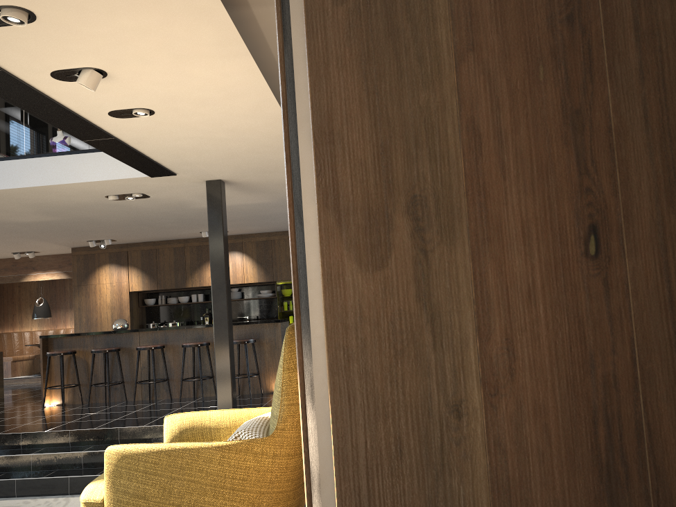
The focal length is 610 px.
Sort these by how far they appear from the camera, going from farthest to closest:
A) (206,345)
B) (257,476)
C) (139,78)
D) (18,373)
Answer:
(18,373) → (206,345) → (139,78) → (257,476)

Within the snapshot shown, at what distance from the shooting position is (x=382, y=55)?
128 centimetres

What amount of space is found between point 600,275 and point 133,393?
8.71 m

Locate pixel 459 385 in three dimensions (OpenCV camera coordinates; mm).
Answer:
(240, 261, 1211)

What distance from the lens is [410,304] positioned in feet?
4.04

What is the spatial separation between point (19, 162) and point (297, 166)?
6.33 m

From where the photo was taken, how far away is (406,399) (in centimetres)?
122

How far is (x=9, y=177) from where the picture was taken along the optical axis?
6.78 metres

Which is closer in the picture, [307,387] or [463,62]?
[463,62]

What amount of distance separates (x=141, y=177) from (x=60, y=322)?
9155 millimetres

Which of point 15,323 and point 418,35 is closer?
point 418,35

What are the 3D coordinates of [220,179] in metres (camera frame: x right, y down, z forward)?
(-1.34, -0.84, 7.02)

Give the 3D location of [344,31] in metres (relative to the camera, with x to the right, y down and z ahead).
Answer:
(0.01, -0.46, 1.29)

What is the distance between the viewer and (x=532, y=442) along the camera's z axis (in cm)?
119

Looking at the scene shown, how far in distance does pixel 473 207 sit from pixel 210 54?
2850mm

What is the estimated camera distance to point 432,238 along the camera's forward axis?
124 centimetres

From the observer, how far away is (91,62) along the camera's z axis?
366 cm

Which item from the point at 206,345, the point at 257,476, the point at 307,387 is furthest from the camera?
the point at 206,345

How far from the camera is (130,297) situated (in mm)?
12110

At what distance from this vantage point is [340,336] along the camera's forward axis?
48.8 inches

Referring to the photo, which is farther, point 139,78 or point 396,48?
point 139,78

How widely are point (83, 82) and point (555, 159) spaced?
131 inches

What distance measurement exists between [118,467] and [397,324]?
5.28 ft
